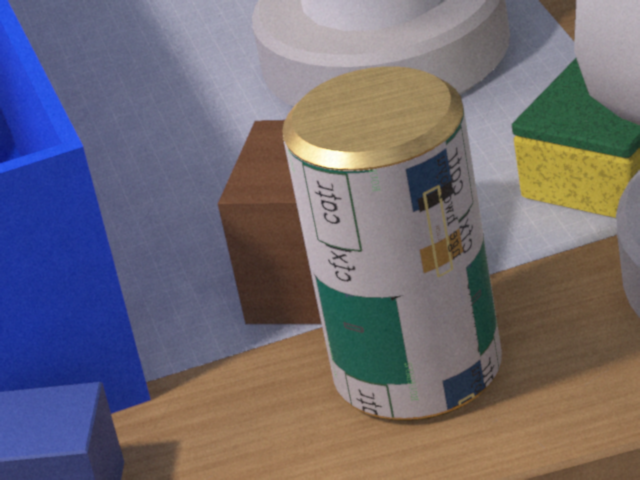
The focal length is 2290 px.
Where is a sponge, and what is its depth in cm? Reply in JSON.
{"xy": [574, 148], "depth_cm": 94.5}
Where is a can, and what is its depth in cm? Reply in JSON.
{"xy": [395, 241], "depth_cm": 81.6}
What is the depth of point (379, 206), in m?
0.808
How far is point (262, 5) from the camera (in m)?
1.087
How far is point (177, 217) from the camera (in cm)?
101.2
